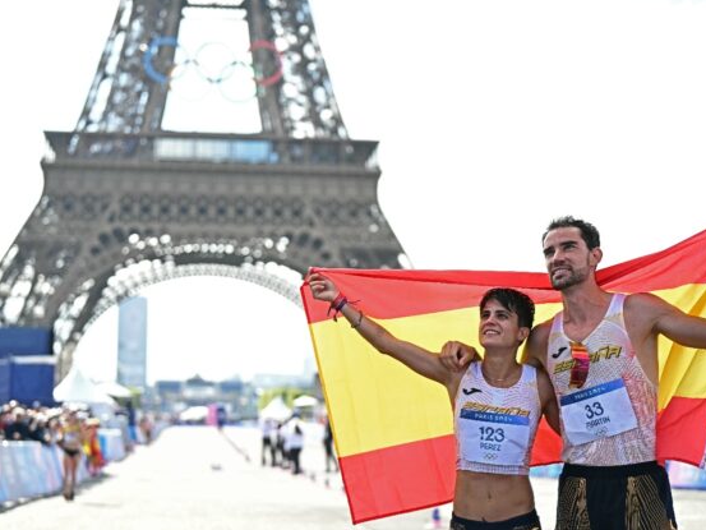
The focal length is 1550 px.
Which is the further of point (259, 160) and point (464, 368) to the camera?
point (259, 160)

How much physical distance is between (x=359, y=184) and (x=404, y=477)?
2074 inches

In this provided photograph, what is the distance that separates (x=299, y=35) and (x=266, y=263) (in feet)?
32.3

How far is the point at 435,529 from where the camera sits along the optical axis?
55.3 ft

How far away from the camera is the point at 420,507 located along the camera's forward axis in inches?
268

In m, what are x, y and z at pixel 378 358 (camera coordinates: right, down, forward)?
(0.12, 0.44, 7.26)

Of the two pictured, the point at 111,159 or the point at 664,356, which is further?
the point at 111,159

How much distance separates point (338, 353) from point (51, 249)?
2009 inches

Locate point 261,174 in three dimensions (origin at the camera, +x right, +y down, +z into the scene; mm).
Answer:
(-3550, -3501, 59993)

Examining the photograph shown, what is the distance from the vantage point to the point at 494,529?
593cm

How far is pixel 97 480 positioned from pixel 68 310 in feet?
95.4

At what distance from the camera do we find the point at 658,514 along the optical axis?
5.76 m

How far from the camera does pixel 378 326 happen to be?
22.0 feet

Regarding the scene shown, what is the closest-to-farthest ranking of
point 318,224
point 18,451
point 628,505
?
1. point 628,505
2. point 18,451
3. point 318,224

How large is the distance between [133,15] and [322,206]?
1122 centimetres

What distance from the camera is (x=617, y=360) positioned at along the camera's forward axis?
5.88m

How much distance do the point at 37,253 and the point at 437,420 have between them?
50.8 meters

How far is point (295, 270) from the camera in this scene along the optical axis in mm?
60051

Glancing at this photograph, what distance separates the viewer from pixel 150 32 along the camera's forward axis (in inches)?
2477

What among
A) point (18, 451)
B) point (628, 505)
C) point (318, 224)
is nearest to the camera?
point (628, 505)

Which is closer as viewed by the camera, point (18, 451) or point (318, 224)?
point (18, 451)

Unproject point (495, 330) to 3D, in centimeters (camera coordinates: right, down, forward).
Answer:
(56, 26, 609)

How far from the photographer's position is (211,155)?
62.3m
